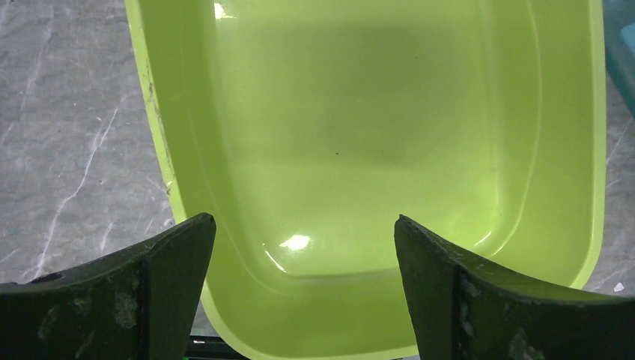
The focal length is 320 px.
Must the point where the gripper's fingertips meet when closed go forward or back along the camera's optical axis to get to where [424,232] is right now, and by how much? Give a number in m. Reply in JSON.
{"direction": "back", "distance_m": 0.034}

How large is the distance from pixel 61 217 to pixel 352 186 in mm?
256

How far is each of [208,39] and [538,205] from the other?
11.94 inches

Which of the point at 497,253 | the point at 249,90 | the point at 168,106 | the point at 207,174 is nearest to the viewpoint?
the point at 168,106

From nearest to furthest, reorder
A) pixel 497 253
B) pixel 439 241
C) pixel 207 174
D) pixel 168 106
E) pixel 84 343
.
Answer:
pixel 84 343 < pixel 439 241 < pixel 168 106 < pixel 207 174 < pixel 497 253

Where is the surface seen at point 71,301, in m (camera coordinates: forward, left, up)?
(0.063, 0.048, -0.024)

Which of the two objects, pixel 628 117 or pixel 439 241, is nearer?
pixel 439 241

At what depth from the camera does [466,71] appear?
10.94 inches

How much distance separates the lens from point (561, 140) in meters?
0.237

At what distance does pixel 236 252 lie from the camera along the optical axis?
0.882 feet

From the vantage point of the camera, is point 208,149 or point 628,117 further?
point 628,117

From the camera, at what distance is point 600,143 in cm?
21.0

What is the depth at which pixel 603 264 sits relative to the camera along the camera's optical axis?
308mm

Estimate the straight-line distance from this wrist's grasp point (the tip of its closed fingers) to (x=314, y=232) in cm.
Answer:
14.5

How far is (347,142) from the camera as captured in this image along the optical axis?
28.1 cm

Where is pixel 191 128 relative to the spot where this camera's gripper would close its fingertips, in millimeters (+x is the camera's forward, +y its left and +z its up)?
(78, 82, 55)

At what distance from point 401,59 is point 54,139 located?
30.2 centimetres

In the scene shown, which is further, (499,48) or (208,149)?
(499,48)

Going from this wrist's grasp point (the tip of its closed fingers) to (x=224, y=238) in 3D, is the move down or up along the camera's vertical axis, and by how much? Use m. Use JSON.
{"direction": "down", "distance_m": 0.027}

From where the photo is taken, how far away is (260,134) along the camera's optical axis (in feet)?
0.906

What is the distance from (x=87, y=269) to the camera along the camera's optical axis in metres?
0.083

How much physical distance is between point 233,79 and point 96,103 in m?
0.116

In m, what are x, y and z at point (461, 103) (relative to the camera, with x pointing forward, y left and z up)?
(0.281, -0.127, 0.069)

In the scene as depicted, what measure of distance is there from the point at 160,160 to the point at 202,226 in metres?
0.084

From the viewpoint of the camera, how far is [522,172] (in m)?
0.279

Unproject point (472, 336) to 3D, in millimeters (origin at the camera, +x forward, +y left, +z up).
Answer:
(74, -36, -36)

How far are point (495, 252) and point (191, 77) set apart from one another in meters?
0.299
